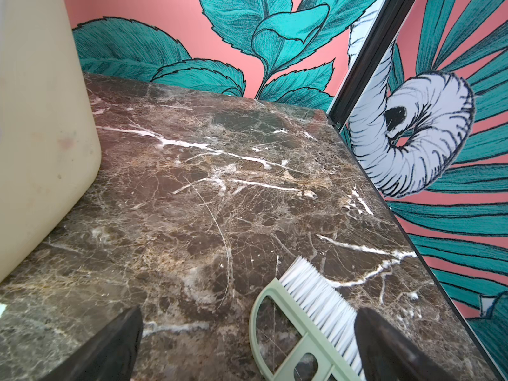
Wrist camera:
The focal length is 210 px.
Is the tool tip left of the looped mint handle seen at x=313, y=344? Return JSON. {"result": true}
Estimate how far the small green brush seen at x=313, y=306 sits to the left or right of the gripper tips. Give it in centimeters. A rough figure will do. Return JSON. Count left as positive. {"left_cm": -6}
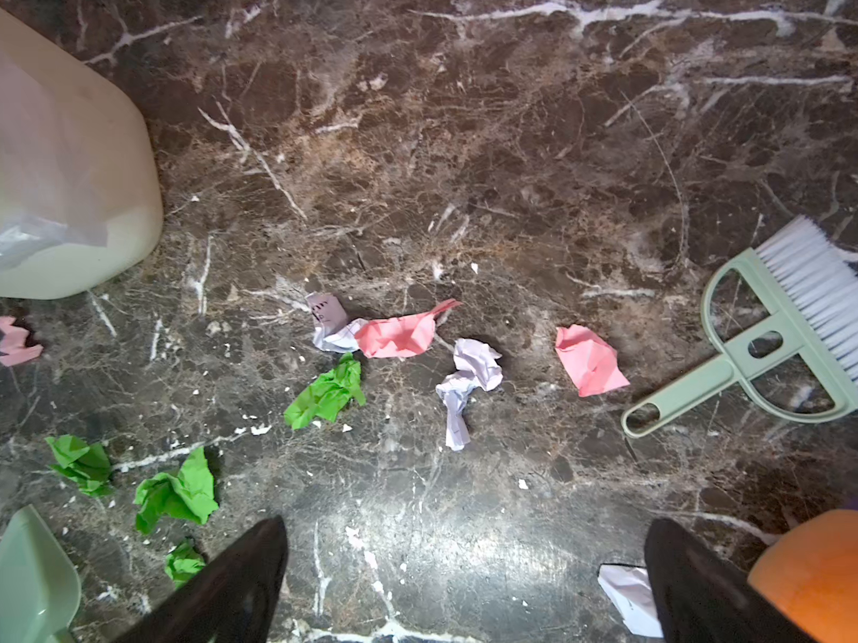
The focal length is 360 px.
Is the tool tip left of the looped mint handle seen at x=733, y=367? Return JSON. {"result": true}
Estimate how far the pale green hand brush seen at x=829, y=320 sits to the left or right of the gripper tips. Give it in centimeters. A rough figure will do. Return JSON. Use signs: + is left. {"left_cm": -23}
